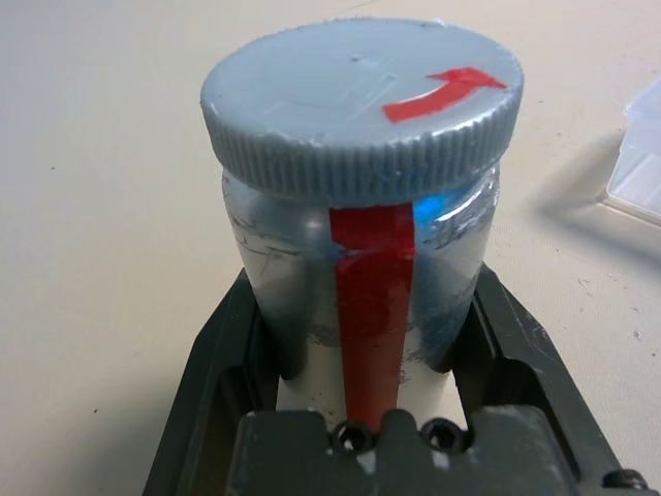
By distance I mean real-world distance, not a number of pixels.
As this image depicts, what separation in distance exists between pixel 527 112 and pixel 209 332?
0.935ft

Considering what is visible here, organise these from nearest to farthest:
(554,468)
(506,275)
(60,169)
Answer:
(554,468) → (506,275) → (60,169)

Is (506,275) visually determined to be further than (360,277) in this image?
Yes

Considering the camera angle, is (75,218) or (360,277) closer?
(360,277)

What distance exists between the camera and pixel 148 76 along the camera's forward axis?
36.4 centimetres

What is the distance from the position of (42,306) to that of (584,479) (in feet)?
0.66

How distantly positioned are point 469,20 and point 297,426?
50.4 cm

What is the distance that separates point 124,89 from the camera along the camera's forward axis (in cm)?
34.5

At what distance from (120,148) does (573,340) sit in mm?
281

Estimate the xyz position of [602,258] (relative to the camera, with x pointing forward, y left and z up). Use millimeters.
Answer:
(182, -122, -4)

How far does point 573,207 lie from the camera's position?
0.684 feet

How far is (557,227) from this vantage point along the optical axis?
0.20 metres

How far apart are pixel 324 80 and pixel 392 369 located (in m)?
0.06

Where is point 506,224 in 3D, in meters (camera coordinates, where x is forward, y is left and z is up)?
(0.201, -0.086, 0.013)

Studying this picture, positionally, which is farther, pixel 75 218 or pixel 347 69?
pixel 75 218

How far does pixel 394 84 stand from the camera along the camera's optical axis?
63 mm

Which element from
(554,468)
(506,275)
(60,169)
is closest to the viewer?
(554,468)

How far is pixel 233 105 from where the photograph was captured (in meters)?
0.06

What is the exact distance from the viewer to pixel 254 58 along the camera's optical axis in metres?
0.07

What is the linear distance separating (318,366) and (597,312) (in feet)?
0.43

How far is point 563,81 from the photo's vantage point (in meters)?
0.32

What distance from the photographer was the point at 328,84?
0.07 m

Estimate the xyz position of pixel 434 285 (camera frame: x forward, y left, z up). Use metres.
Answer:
(0.072, -0.018, -0.006)
